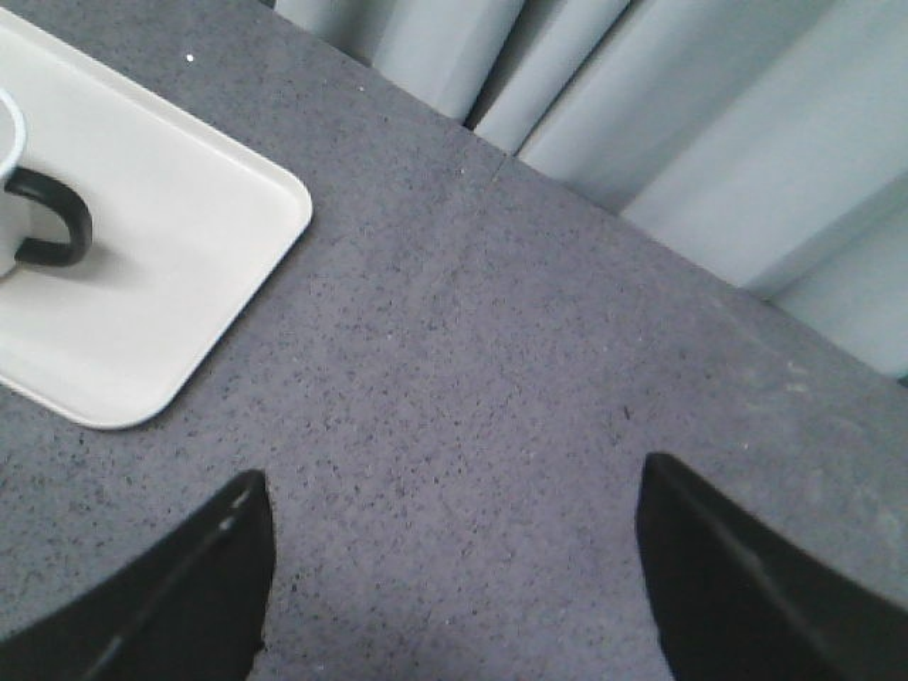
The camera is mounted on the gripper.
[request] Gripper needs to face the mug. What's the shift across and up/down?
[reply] Left by 209 mm / up by 17 mm.
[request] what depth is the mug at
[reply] 335 mm.
